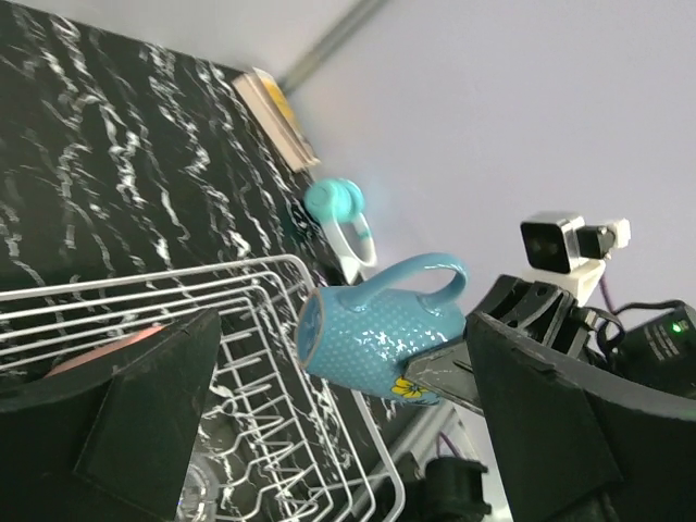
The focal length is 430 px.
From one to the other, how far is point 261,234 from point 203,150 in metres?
0.153

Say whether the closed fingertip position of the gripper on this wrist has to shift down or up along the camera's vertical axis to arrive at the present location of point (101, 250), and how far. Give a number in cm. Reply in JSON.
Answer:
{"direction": "up", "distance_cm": 3.5}

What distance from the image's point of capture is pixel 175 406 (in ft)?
0.365

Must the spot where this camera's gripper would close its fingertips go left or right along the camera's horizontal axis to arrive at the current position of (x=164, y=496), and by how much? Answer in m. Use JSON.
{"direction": "left", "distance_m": 0.044}

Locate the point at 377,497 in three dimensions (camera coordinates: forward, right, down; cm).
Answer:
(57.2, 3.8, 31.6)

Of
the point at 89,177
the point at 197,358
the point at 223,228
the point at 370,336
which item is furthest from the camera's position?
the point at 223,228

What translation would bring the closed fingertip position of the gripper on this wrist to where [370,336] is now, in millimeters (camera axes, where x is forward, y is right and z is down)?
(125, 15, 27)

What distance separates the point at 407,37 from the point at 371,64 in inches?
3.31

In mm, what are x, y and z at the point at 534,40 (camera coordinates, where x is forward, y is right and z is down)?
(690, 304, -369)

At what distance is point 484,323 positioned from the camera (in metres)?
0.132

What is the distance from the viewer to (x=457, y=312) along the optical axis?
30.2cm

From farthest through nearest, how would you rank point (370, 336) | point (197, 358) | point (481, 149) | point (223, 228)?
point (481, 149) → point (223, 228) → point (370, 336) → point (197, 358)

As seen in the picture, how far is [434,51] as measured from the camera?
0.769 meters

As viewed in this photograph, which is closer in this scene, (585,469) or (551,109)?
(585,469)

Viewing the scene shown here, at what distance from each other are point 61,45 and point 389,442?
2.355ft

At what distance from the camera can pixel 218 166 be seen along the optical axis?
2.129ft

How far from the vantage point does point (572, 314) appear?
0.952ft

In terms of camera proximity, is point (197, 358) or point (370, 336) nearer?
point (197, 358)

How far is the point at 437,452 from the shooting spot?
739 mm

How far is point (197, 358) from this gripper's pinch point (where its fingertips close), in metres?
0.050

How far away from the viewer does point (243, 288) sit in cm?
56.5

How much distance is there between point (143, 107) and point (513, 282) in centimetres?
54.4

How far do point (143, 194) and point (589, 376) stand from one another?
1.782ft

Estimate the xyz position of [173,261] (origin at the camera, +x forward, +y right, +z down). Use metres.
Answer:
(0.511, -0.213, -0.004)

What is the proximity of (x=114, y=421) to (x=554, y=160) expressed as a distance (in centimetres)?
76.5

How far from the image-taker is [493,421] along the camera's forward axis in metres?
0.123

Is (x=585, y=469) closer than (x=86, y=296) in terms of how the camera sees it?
Yes
